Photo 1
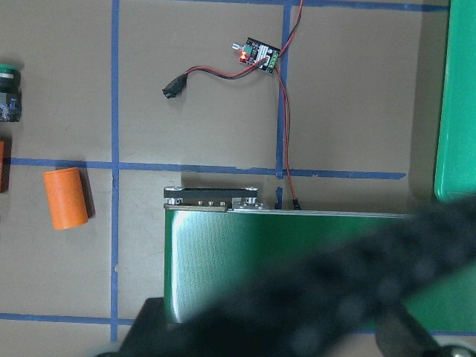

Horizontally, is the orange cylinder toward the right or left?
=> left
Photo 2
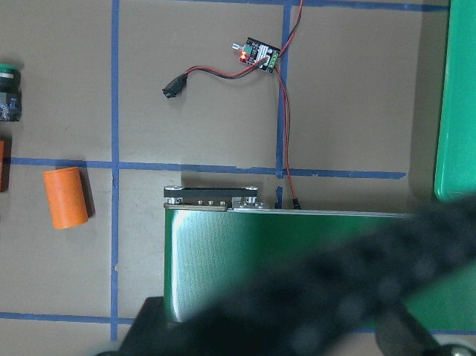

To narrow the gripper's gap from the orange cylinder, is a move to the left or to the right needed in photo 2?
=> left
